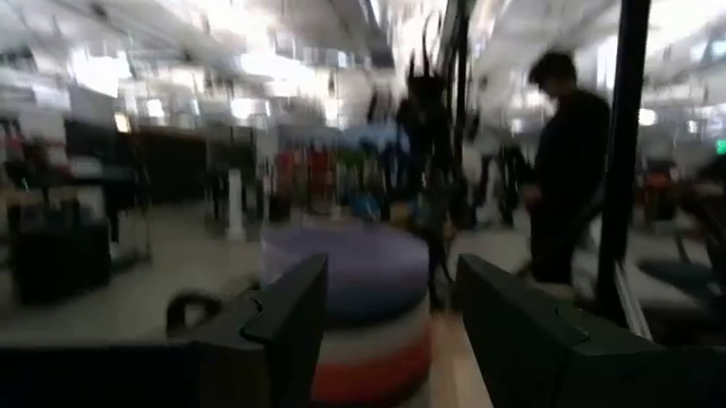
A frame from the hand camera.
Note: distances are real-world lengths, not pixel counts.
**Question:** how far away is the spot at pixel (66, 81) from the spot at pixel (116, 52)
Tell me briefly.
**Answer:** Approximately 0.68 meters.

**Question:** how far away is the spot at pixel (313, 156) from the spot at pixel (49, 36)
Tell me briefly.
**Answer:** Approximately 3.25 meters.

**Question:** how far away is the spot at pixel (239, 28) from the spot at pixel (506, 353)
Tell me briefly.
**Answer:** Approximately 5.53 meters.

**Question:** I want to know how far the spot at pixel (49, 36) is from the camera. Tell me briefly.
**Answer:** Depth: 3.99 meters.

**Question:** Is it the spot at pixel (313, 156) or the spot at pixel (381, 238) that's closer to the camera? Answer in a sentence.
**Answer:** The spot at pixel (381, 238) is in front.

